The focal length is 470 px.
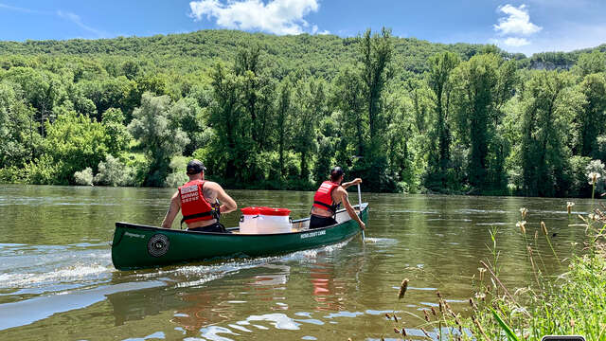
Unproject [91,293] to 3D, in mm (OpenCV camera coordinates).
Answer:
(-2787, 1615, 6211)

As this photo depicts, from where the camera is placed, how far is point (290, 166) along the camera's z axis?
4647cm

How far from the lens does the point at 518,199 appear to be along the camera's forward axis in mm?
34812

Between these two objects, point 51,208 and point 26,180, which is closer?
point 51,208

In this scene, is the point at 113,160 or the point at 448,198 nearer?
the point at 448,198

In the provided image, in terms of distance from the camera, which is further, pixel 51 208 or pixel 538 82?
pixel 538 82

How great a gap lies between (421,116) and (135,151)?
30540 mm

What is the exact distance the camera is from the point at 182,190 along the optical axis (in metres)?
8.03

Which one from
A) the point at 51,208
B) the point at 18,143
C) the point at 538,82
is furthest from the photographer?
the point at 18,143

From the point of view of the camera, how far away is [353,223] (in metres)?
12.2

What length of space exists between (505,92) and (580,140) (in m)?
8.76

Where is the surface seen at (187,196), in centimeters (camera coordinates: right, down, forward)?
(-200, 45, 813)

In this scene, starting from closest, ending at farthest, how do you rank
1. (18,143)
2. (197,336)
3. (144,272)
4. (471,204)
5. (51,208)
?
(197,336) < (144,272) < (51,208) < (471,204) < (18,143)

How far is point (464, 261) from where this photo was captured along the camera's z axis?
901 cm

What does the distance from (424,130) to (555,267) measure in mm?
43987

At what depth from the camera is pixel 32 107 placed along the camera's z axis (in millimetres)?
61469

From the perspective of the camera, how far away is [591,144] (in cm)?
4297

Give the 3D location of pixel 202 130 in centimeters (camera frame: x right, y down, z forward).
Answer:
(-1153, -460, 5394)

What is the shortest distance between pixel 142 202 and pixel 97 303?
17718 mm

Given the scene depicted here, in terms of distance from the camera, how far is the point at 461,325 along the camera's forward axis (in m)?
2.61

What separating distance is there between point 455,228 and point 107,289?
11184 mm

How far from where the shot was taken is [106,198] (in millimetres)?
25109

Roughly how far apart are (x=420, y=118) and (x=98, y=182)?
3337 centimetres
